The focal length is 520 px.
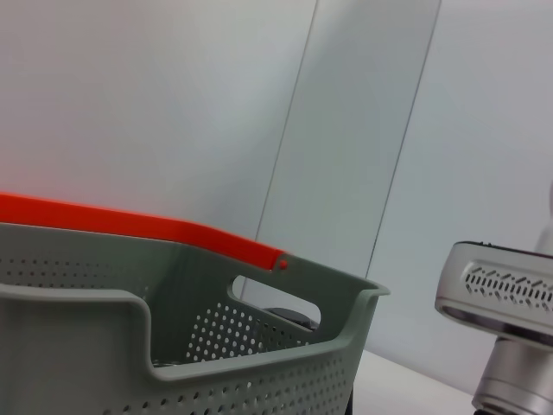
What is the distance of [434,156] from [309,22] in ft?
1.279

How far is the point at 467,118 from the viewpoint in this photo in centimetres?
92.0

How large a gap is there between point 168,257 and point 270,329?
132 mm

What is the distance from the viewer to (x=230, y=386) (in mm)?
277

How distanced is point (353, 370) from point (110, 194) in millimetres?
280

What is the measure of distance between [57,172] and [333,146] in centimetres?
44.4

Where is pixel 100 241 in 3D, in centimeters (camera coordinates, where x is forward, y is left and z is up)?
(48.8, 15.7, -2.8)

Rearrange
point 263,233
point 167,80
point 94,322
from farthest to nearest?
point 263,233 → point 167,80 → point 94,322

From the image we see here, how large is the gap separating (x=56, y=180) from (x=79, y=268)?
0.081 meters

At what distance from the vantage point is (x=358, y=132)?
84.4cm

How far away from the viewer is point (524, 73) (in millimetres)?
875

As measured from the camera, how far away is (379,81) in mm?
856

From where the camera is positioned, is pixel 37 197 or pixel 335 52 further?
pixel 335 52

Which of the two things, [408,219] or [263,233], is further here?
[408,219]

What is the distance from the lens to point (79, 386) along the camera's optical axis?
207 millimetres

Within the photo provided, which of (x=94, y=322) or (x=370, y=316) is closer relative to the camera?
(x=94, y=322)

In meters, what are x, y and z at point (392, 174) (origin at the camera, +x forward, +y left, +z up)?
(0.986, -0.228, 0.069)

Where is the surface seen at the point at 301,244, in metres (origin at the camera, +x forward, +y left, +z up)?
(0.797, -0.046, -0.050)

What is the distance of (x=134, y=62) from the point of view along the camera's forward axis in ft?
1.624

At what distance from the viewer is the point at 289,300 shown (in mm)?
810

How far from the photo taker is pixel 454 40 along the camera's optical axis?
3.079 feet

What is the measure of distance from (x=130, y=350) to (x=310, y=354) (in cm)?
13.6

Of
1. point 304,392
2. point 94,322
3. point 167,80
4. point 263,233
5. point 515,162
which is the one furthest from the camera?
point 515,162
